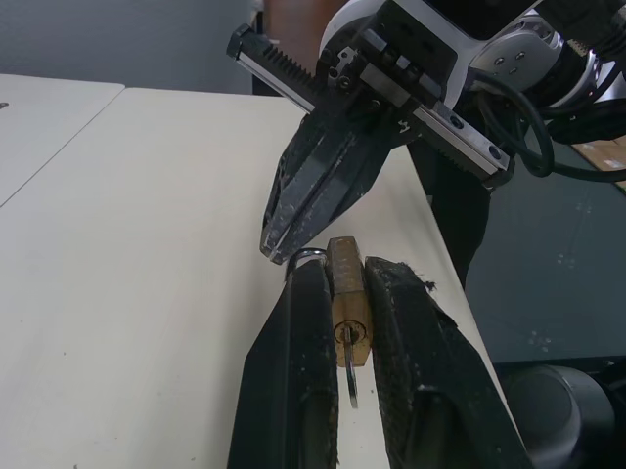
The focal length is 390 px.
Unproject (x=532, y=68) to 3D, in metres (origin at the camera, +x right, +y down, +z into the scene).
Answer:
(0.144, -0.110, 0.250)

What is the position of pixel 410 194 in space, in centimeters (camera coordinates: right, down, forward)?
(9.4, -4.0, 37.1)

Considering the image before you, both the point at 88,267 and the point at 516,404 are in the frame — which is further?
the point at 516,404

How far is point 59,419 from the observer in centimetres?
19.7

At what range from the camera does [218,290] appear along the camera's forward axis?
26.7 cm

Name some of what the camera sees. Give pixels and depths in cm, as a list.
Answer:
- brass padlock [348,302]: 8.8 cm
- key [350,363]: 8.7 cm

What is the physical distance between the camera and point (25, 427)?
0.193 metres

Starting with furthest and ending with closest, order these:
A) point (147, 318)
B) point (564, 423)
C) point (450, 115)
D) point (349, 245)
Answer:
point (564, 423) → point (147, 318) → point (450, 115) → point (349, 245)

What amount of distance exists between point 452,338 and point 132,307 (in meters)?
0.235

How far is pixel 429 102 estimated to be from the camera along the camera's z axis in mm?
131

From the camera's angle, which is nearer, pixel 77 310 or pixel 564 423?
pixel 77 310

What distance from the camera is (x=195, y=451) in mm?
190

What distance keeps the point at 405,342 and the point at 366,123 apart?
0.307ft

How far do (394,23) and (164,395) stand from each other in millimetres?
210

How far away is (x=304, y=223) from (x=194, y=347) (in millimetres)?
143

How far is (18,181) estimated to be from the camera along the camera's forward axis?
35.1 cm

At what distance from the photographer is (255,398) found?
2.41 inches

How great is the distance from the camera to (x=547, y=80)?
258mm
